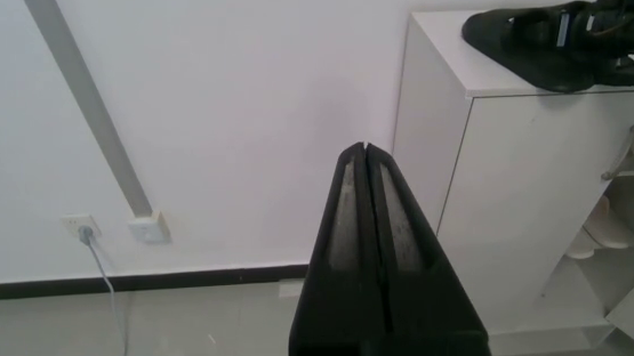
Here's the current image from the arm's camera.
From the camera's viewpoint, the farther of the cabinet at (519, 213) and the spot at (479, 81) is the cabinet at (519, 213).
The spot at (524, 187) lies at roughly 45.5 cm from the camera.
Comparing how far the spot at (584, 261) and the spot at (106, 140) are from the camera, the farther is the spot at (584, 261).
From the look of it, the spot at (120, 137) is 70.1 cm from the camera.
The spot at (511, 25) has a depth from the camera of 38.7 cm.
